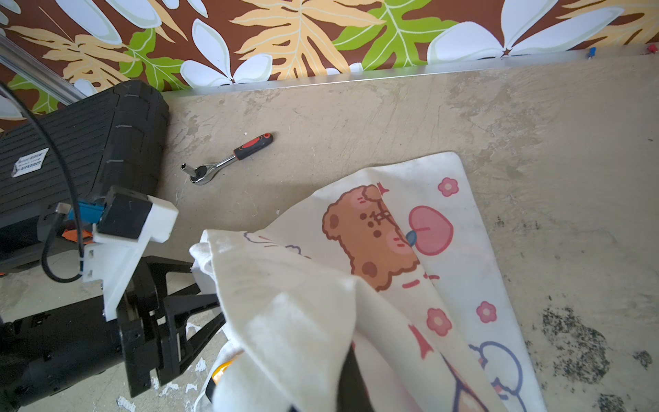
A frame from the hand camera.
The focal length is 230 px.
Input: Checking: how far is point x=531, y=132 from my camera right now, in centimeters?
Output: 29.2 cm
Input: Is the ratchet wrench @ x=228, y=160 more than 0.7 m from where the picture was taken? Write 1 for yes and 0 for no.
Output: 0
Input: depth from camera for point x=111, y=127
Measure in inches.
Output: 14.8 in
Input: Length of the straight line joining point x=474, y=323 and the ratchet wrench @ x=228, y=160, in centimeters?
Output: 39.2 cm
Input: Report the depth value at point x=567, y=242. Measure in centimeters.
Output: 24.1 cm
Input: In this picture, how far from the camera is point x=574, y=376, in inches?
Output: 8.0 in
